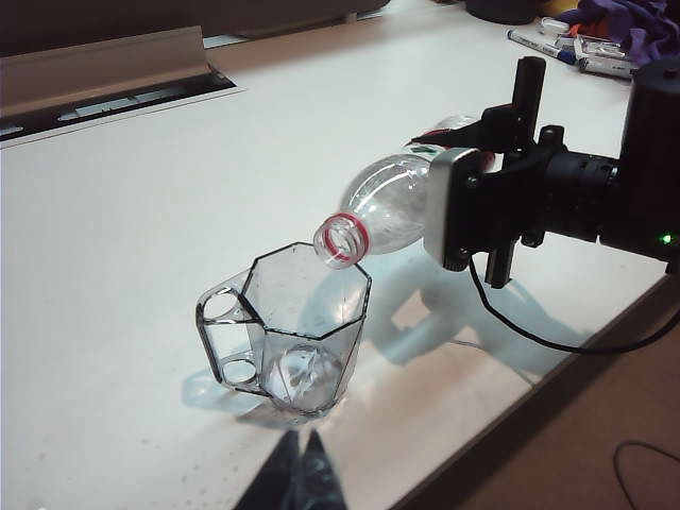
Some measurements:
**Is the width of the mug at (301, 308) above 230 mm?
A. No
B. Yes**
A.

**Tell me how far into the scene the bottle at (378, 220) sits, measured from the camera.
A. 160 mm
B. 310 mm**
B.

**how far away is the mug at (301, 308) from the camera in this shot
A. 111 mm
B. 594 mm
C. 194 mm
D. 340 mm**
D.

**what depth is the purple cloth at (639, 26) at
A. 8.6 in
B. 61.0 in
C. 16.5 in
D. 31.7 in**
D.

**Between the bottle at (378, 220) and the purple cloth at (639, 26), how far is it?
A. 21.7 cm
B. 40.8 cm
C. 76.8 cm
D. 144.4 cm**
C.

